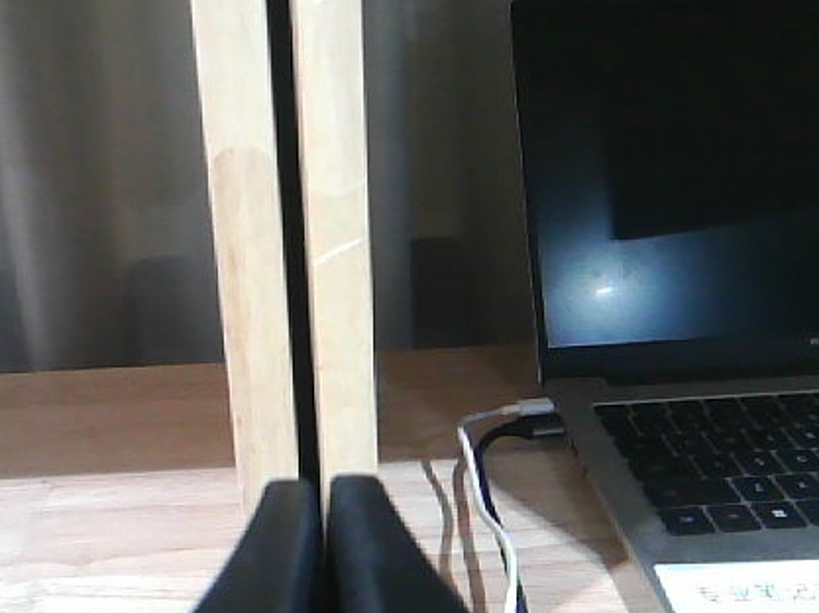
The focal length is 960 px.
lateral correction for the paper at (766,610): right
the paper at (766,610) distance along gripper axis: 18.4 centimetres
